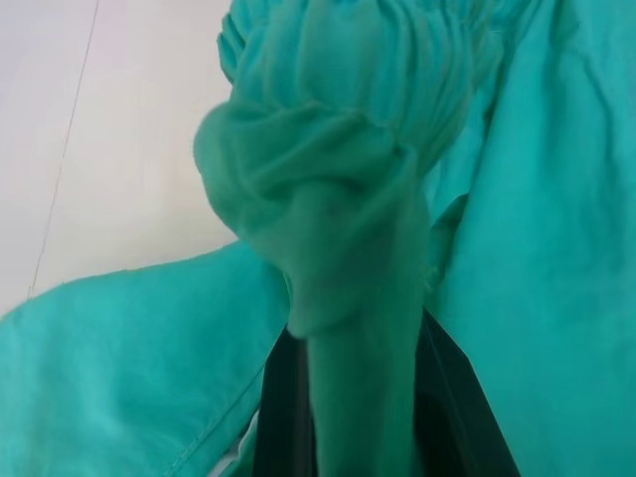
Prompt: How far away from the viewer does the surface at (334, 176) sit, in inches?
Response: Approx. 2.6 inches.

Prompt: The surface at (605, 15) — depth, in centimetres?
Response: Approx. 12.2 centimetres.

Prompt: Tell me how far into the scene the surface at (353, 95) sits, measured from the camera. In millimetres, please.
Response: Approx. 74 millimetres.

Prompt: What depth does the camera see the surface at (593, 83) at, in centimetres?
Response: Approx. 12.0 centimetres.

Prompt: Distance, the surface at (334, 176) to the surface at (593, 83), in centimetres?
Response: Approx. 10.6 centimetres.

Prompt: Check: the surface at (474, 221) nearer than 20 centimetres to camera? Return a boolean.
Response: True

